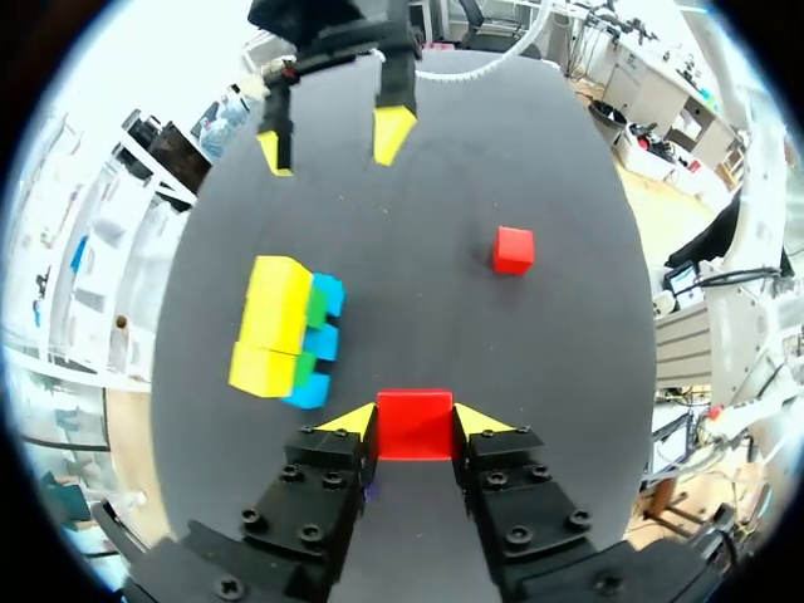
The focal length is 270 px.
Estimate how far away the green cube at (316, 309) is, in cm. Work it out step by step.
Physical size ≈ 3.0 cm
Edges: (316, 289), (316, 328)
Apparent size = 328 - 289 = 39 px
Distance from the camera = focal length * physical size / apparent size = 270 * 3.0 / 39 = 20.8 cm
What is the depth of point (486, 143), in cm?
27.6
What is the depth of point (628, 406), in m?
0.182
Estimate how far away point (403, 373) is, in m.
0.220
